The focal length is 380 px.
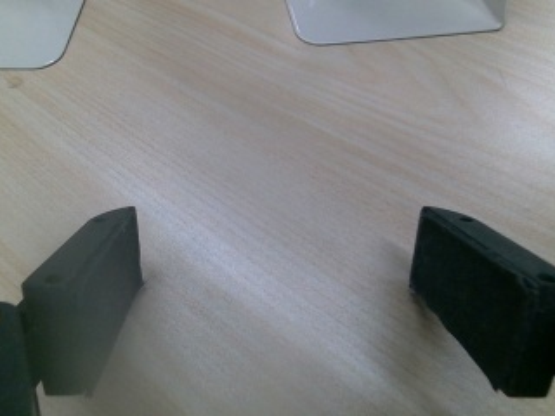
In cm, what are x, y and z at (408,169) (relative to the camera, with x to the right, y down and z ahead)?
(4.2, -1.3, 12.6)

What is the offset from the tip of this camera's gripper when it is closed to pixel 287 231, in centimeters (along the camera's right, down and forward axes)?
(0.4, 0.1, -0.1)

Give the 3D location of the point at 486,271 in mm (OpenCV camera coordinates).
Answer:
(37, 11, 70)

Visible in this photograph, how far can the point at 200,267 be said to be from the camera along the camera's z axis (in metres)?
0.105

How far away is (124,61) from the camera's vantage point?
144 millimetres

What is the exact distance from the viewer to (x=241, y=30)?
157 mm

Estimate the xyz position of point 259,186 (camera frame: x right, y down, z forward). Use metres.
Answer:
(-0.006, -0.007, 0.119)

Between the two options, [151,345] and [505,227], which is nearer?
[151,345]

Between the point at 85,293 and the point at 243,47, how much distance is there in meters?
0.122

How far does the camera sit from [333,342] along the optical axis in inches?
3.85

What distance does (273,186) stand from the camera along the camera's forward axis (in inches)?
4.70

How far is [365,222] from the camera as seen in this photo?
0.379 feet

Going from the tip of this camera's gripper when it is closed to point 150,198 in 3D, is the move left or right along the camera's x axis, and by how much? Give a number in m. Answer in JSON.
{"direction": "left", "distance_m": 0.038}

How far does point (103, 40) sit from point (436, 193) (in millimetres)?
140

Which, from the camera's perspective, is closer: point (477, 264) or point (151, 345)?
point (477, 264)

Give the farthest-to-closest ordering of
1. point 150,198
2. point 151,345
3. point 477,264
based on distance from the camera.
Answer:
point 150,198 → point 151,345 → point 477,264

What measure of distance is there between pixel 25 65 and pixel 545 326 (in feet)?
0.583

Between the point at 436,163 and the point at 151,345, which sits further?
the point at 436,163

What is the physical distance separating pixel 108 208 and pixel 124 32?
0.281 ft

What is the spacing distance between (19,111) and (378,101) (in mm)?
131

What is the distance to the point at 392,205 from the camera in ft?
0.391

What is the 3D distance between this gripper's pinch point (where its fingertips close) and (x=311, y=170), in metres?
0.025

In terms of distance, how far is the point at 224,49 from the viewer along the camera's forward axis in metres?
0.151

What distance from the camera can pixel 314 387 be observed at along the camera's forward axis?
0.092 meters

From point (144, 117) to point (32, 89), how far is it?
0.047 m

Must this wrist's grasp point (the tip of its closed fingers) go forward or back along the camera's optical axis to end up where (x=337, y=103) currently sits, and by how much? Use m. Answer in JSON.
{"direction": "forward", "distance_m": 0.026}

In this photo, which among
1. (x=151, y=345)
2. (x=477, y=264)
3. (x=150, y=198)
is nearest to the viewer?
(x=477, y=264)
